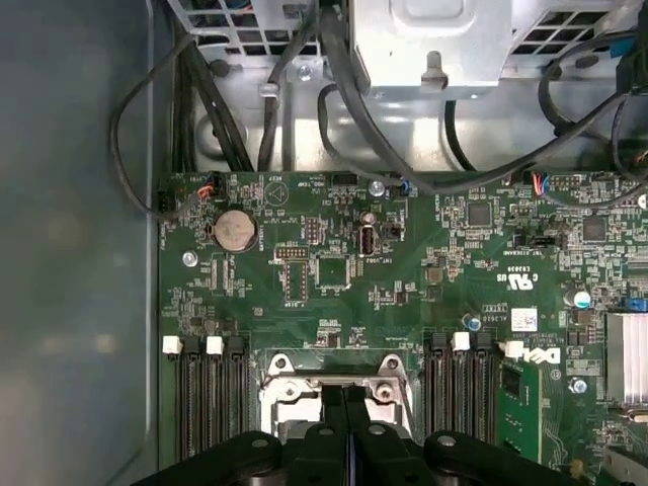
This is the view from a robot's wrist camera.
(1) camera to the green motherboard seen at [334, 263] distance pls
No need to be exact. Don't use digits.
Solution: twenty centimetres
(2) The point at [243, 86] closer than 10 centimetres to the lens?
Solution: no
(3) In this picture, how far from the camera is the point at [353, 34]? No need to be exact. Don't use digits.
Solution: twelve centimetres
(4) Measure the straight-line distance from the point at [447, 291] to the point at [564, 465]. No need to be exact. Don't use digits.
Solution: ten centimetres
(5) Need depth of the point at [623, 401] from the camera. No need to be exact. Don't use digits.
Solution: twenty centimetres
